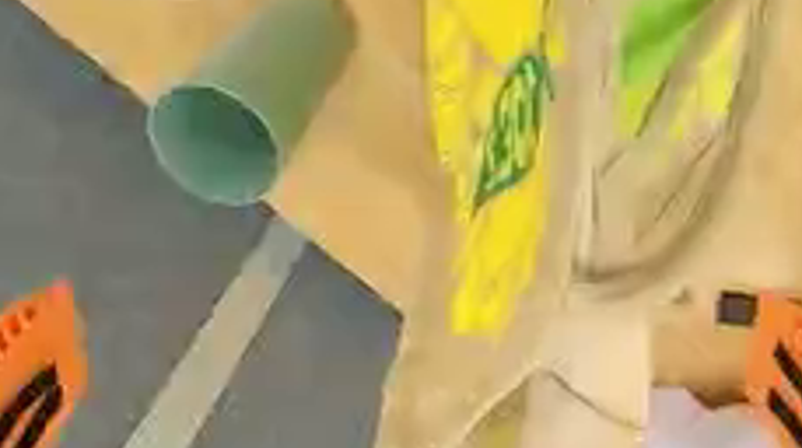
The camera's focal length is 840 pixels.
To bring the green cup to the middle of the view, should the image content be dragged left or right?
A) left
B) right

B

Which side edge of the frame is the green cup farthest from: right or left?
A) left
B) right

B

